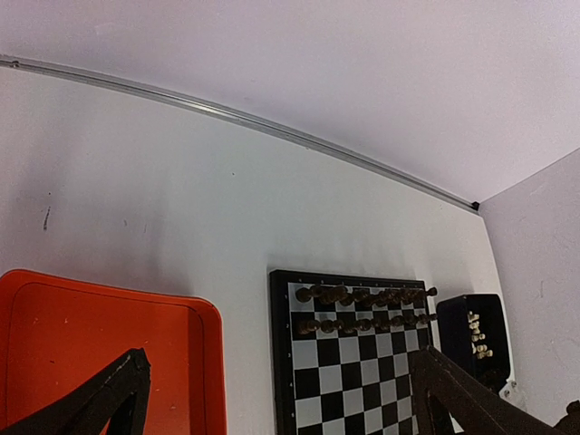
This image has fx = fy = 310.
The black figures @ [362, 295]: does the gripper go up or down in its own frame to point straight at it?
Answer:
down
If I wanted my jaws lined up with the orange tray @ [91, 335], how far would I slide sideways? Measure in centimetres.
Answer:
16.7 cm to the left
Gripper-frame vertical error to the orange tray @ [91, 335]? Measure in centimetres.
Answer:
10.3 cm down
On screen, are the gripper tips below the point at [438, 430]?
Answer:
no
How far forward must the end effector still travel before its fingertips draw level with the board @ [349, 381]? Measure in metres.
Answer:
0.141 m
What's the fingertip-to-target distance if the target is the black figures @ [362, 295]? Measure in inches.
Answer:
10.3 in
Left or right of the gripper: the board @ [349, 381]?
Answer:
right
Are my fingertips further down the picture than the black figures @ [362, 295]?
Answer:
yes
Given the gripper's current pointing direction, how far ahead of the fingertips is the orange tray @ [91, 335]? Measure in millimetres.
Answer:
90 mm
